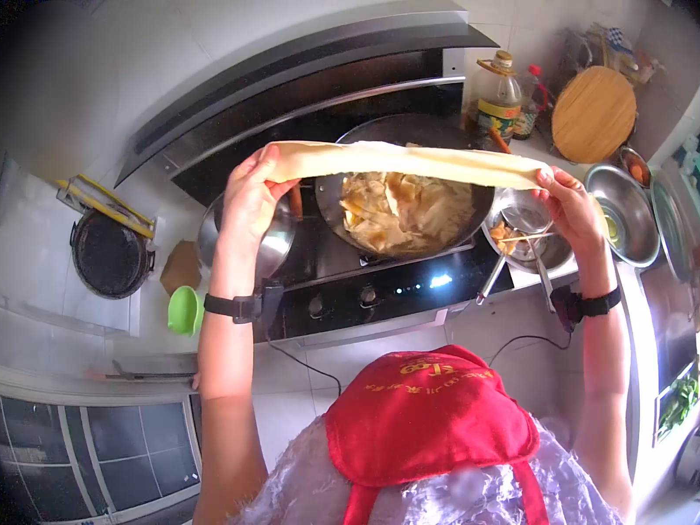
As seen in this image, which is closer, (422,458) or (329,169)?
(422,458)

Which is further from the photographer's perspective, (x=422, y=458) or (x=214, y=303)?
(x=214, y=303)

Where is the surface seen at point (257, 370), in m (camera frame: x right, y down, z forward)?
(-0.489, 0.558, 1.273)

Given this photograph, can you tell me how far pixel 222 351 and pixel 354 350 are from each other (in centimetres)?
117.5

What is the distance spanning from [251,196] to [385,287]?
1.469 ft

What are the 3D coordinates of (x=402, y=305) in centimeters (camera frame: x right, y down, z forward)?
(13.6, 11.1, 68.7)

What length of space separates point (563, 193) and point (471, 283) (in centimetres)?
46.9

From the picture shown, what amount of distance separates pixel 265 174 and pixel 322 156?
0.076m

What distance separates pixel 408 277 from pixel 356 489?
0.551 metres

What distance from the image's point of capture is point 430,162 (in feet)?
0.994

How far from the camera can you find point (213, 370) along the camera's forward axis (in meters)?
0.295

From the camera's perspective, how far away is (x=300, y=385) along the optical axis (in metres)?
1.357

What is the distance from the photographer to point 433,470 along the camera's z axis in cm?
15.7

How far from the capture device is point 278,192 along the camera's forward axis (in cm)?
34.9

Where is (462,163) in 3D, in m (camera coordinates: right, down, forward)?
(0.137, -0.125, 0.298)

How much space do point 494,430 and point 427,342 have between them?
1.190 metres

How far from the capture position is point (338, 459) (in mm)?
189

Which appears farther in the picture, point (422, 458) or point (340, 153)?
point (340, 153)

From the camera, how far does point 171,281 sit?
0.868m

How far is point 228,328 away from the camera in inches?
12.29

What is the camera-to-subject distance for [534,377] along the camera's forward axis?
4.582ft
